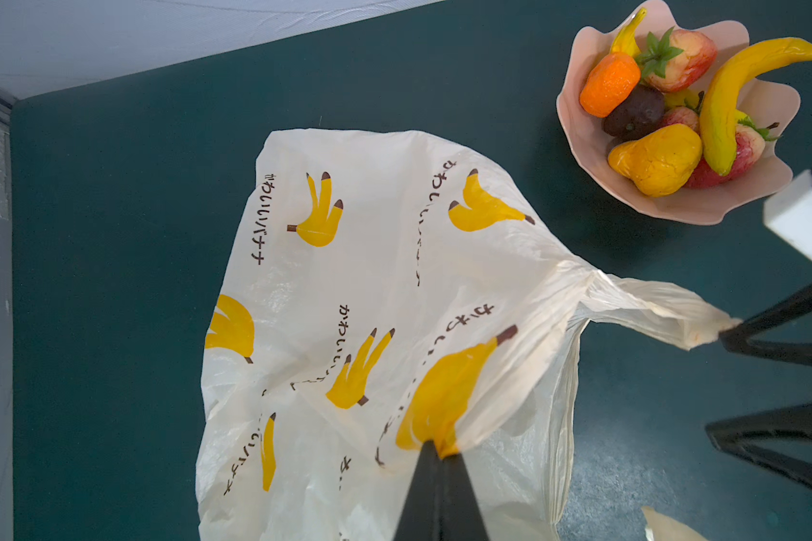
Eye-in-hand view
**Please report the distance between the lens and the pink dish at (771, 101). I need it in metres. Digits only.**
0.350

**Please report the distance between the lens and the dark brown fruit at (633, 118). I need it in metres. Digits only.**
0.353

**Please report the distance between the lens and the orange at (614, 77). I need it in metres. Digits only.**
0.342

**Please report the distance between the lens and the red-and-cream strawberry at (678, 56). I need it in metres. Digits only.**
0.337

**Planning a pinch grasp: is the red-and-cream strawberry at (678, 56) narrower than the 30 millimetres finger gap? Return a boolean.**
False

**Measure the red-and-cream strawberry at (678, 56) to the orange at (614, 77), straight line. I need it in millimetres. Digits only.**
67

